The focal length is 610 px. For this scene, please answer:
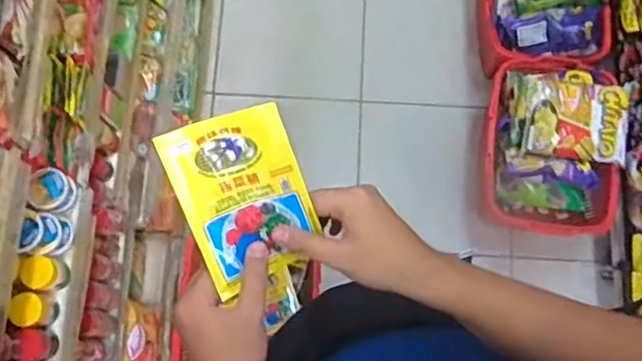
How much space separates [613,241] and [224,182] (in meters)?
1.327

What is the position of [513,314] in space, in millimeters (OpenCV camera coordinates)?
(149, 104, 473)

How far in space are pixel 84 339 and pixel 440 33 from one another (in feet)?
4.191

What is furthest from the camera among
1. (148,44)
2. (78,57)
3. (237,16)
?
(237,16)

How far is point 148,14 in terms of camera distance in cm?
129.4

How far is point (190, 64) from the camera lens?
1.568m

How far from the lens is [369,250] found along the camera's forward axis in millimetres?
471

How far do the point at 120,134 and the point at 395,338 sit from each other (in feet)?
2.436

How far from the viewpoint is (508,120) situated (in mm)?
1493

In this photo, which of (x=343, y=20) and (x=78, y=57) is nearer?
(x=78, y=57)

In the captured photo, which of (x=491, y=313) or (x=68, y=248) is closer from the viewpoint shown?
(x=491, y=313)

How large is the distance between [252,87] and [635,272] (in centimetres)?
107.8

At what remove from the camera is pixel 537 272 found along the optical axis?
1.641 meters

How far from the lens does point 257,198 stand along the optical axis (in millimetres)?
483

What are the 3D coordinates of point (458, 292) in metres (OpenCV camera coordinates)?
(0.107, 0.087, 0.476)

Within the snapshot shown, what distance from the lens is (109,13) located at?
0.992 metres

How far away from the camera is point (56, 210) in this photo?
0.880 meters

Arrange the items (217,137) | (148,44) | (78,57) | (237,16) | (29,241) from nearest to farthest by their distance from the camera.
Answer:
(217,137) < (29,241) < (78,57) < (148,44) < (237,16)

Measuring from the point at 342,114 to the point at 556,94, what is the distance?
0.592 metres

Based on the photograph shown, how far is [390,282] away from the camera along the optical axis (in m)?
0.474

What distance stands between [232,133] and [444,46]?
4.716 ft

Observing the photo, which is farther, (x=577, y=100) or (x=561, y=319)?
(x=577, y=100)

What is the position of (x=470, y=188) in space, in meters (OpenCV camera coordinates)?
(0.399, 0.021, 1.639)
